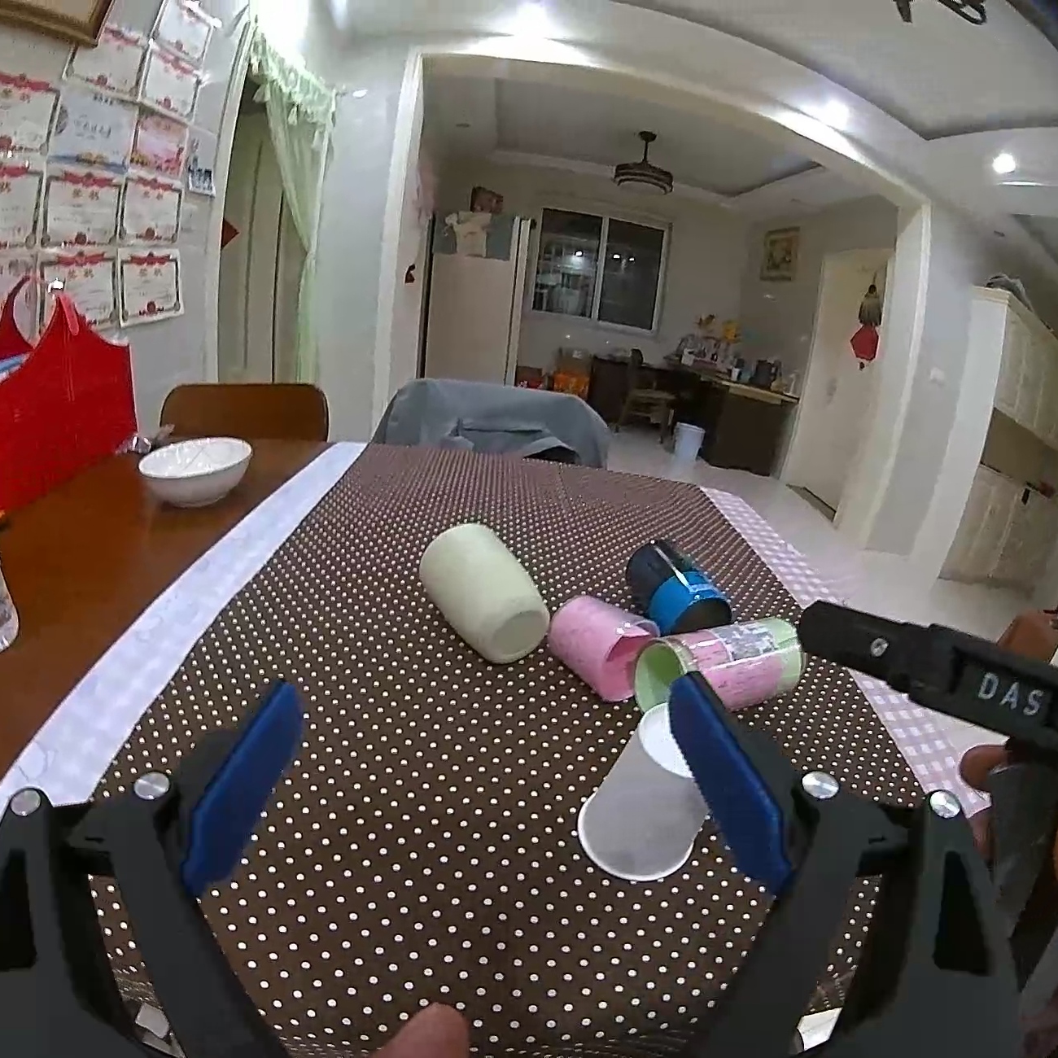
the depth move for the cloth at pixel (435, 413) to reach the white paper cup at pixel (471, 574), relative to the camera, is closer
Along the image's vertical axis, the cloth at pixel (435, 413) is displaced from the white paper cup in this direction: up.
